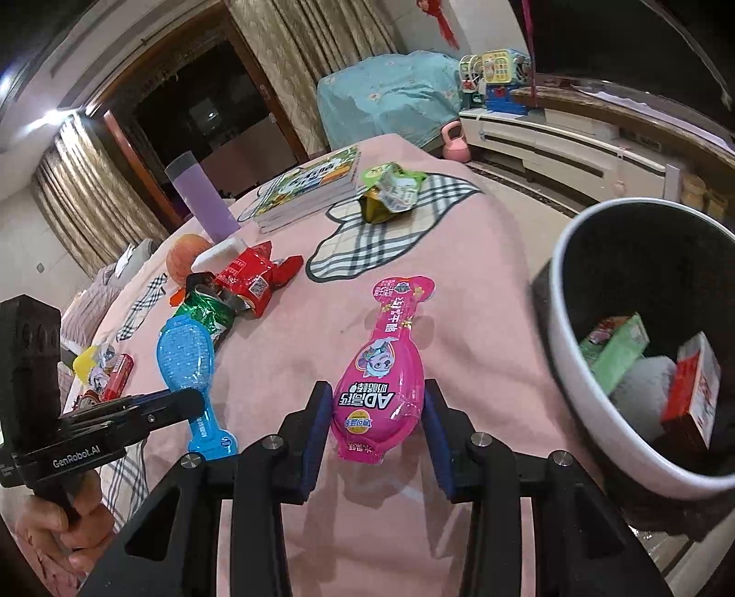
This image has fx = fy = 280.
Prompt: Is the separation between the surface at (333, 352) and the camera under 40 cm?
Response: Yes.

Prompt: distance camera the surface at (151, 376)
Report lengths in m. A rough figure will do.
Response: 0.28 m.

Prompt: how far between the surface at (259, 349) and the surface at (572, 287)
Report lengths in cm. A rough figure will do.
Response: 23 cm.

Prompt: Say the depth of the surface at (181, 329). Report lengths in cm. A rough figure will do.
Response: 16 cm.

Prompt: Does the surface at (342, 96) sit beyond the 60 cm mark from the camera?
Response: Yes.

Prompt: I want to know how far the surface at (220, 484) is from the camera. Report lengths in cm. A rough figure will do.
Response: 6 cm.

